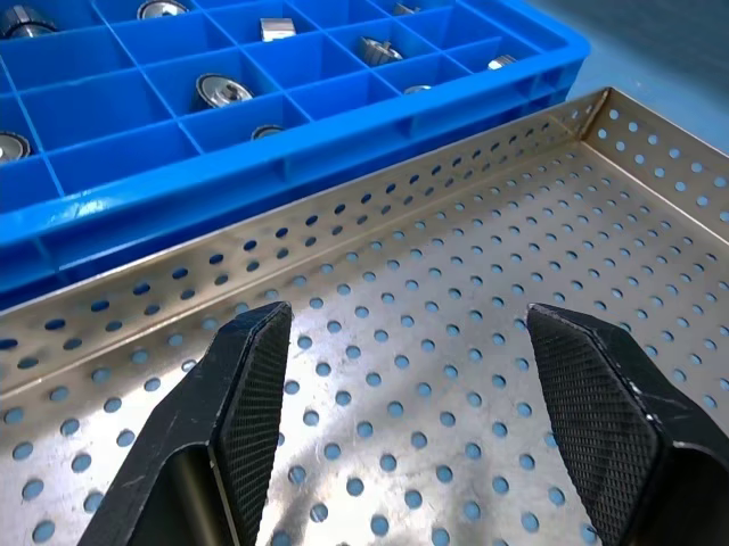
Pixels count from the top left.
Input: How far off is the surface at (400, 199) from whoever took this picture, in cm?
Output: Estimated at 22.6 centimeters.
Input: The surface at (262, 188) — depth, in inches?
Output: I'd say 7.2 inches.
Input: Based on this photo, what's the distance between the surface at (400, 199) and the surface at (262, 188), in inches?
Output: Somewhere around 2.9 inches.
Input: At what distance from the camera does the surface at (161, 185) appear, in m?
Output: Depth: 0.151 meters.
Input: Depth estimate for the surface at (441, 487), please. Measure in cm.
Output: Roughly 15.9 centimeters from the viewpoint.
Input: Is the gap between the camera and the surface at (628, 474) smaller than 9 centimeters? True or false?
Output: true
